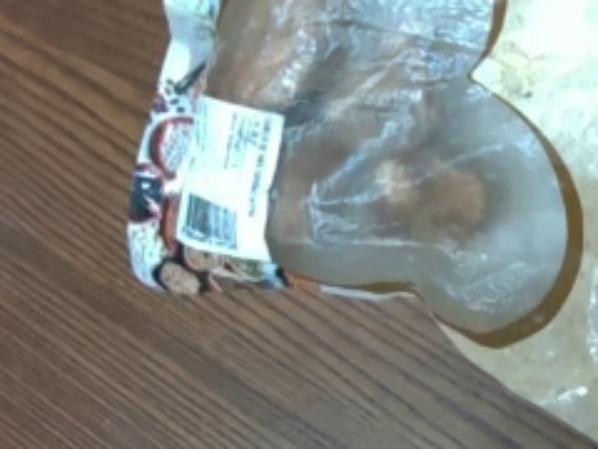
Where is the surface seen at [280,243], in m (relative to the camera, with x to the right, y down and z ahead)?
(-0.004, 0.006, 0.253)

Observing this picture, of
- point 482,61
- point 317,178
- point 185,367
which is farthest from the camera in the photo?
point 185,367

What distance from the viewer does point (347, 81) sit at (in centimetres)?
24.1

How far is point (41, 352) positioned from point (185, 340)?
0.066 m

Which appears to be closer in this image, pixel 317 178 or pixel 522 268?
pixel 522 268

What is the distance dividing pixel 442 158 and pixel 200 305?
11.8cm

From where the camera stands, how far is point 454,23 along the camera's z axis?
0.226 metres

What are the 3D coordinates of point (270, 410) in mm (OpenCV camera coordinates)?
(-9, 67, 299)

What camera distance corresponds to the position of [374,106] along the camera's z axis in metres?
0.239

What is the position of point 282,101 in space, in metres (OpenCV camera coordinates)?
(-0.004, -0.037, 0.249)

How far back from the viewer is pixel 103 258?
0.329m

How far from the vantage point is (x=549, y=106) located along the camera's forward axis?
0.729 feet

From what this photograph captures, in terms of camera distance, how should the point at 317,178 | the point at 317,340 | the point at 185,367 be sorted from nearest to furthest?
the point at 317,178 → the point at 317,340 → the point at 185,367

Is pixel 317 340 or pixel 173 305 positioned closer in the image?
pixel 317 340

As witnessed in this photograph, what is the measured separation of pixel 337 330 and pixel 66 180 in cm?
12.6

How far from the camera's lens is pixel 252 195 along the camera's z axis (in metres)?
0.255

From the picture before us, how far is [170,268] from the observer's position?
0.291 meters

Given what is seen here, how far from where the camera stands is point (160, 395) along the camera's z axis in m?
0.320

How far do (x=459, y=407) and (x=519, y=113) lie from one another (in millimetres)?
103

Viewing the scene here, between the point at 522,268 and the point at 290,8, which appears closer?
the point at 522,268

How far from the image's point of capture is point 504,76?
22.4cm

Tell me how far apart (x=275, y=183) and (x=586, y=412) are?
115mm

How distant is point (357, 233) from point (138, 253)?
0.089m
